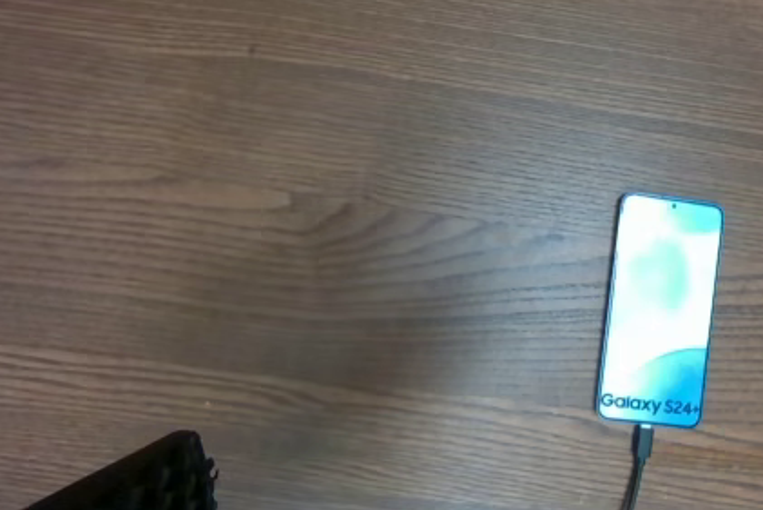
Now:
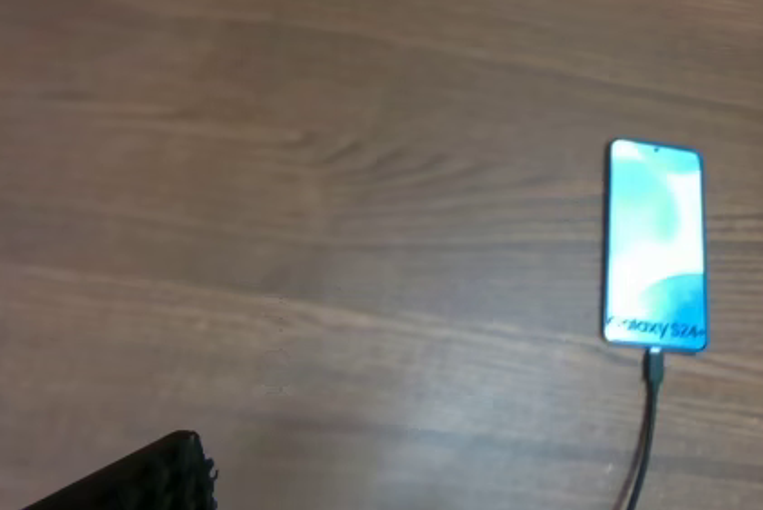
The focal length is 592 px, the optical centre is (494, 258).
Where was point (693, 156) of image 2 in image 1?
[714, 212]
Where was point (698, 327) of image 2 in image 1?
[693, 404]
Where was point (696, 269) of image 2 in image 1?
[699, 342]
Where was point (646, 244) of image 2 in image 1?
[649, 315]
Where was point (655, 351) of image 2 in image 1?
[645, 426]
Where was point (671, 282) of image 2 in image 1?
[671, 357]
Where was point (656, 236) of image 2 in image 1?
[662, 307]
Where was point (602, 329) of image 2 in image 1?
[595, 403]
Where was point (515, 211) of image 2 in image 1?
[514, 278]
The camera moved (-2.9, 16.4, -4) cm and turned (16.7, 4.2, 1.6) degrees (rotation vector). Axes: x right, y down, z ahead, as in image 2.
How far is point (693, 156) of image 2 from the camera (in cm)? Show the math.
Same point in image 1: (714, 212)
Lens distortion: small
With the camera's turn undone = (714, 212) rotated by (-16.7, -4.2, -1.6) degrees = (670, 380)
Shift in y = 380 - 156 = 224 px
Pixels from centre = 380 - 258 = 122 px
Depth = (focal length * move down - pixels from centre * move ahead) / shift = (592 * 16.4 - 122 * (-4)) / 224 = (9708.8 - (-488)) / 224 = 10196.8 / 224 = 45.5 cm
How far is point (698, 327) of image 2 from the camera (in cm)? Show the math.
Same point in image 1: (693, 404)
Lens distortion: small
With the camera's turn undone = (693, 404) rotated by (-16.7, -4.2, -1.6) degrees = (674, 595)
Shift in y = 595 - 327 = 268 px
Pixels from centre = 595 - 258 = 337 px
Depth = (focal length * move down - pixels from centre * move ahead) / shift = (592 * 16.4 - 337 * (-4)) / 268 = (9708.8 - (-1348)) / 268 = 11056.8 / 268 = 41.3 cm
